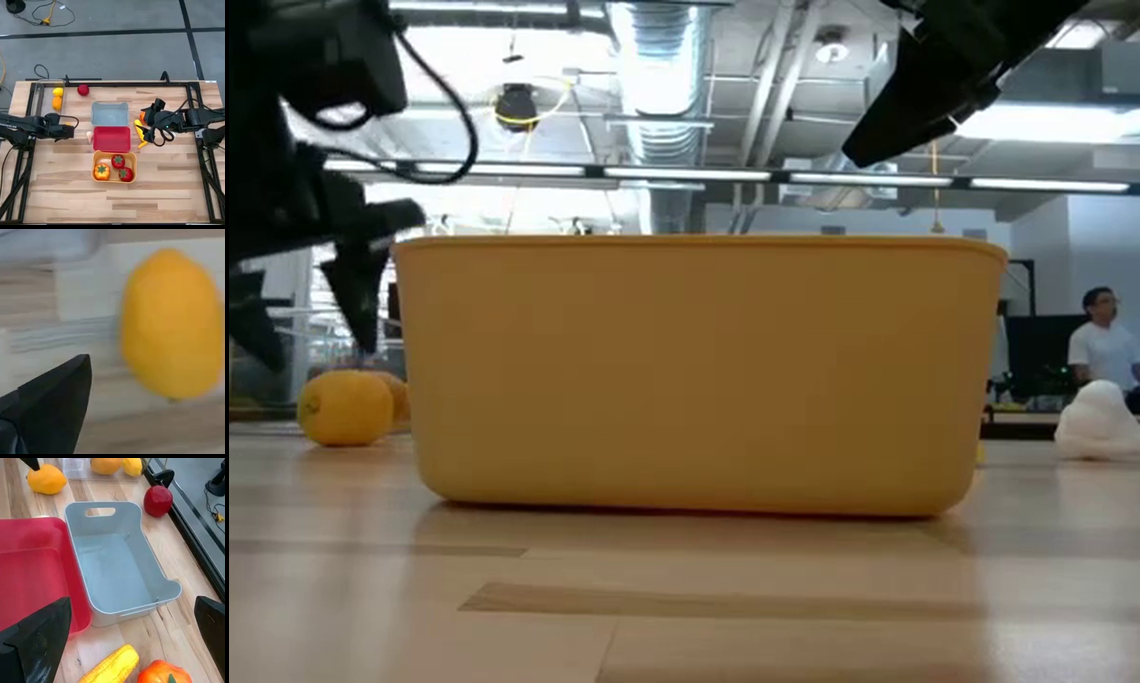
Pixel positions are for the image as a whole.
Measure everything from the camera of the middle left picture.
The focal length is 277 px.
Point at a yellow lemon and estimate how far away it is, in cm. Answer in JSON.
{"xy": [172, 322], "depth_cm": 12.4}
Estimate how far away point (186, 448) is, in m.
0.167
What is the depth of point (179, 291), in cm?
12.6
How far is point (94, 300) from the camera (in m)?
0.162
